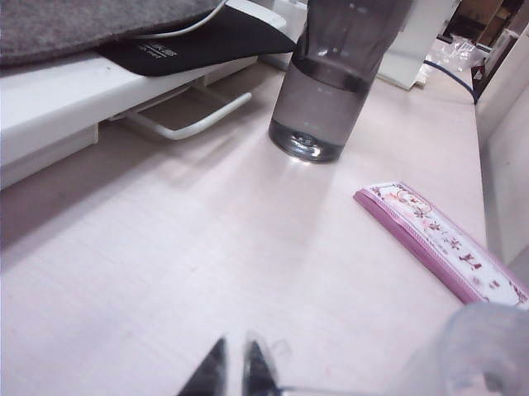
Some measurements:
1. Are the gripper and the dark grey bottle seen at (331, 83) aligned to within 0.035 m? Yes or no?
No
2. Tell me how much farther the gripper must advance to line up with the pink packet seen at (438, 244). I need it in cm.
15.2 cm
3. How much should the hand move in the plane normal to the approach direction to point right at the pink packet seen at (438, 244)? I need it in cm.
Right 12.5 cm, down 7.7 cm
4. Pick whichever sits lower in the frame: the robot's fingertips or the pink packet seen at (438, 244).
The robot's fingertips
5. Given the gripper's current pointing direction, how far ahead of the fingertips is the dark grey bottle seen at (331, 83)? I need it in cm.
22.8 cm
